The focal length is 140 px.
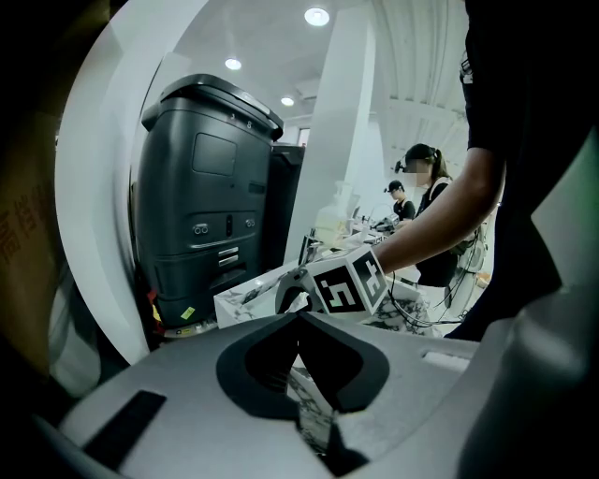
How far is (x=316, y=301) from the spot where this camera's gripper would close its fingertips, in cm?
10.8

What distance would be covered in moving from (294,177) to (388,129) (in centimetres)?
289.1

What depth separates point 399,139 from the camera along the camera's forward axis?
2399 mm

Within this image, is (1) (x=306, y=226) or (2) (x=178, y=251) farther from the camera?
(1) (x=306, y=226)

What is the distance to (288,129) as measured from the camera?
14.497ft

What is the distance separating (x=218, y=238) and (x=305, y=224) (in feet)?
1.366

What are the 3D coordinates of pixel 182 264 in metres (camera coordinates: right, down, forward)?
(-0.395, 0.085, 0.401)

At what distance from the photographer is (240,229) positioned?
0.575 metres

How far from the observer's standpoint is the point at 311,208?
27.35 inches

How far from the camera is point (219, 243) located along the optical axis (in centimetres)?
50.3

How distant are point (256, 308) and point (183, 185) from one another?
40.4cm

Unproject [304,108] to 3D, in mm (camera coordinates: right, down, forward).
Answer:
(179, -4151, 3563)

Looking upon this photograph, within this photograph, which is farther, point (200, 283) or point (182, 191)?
point (200, 283)

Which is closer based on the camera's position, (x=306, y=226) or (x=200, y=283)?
(x=200, y=283)

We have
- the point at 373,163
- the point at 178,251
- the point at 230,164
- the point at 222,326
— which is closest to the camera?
the point at 222,326

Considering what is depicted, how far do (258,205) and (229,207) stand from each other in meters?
0.160

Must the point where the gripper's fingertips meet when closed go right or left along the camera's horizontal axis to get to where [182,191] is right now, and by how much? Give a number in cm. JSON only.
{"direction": "left", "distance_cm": 35.6}

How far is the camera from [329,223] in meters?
0.391

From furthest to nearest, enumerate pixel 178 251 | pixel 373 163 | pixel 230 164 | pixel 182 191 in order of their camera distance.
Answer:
pixel 373 163
pixel 230 164
pixel 178 251
pixel 182 191

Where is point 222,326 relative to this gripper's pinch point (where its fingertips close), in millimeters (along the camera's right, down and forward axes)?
(-170, 130, 141)

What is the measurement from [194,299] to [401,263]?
0.658 m

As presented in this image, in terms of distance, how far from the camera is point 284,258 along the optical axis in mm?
843

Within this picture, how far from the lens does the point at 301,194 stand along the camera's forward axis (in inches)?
28.07

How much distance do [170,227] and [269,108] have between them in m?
0.534

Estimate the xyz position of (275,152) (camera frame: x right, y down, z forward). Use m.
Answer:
(-0.159, -0.596, 0.870)

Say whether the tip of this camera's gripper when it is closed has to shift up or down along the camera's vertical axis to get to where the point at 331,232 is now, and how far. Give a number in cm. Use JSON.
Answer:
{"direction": "up", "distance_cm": 7.3}

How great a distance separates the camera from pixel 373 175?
460.0 centimetres
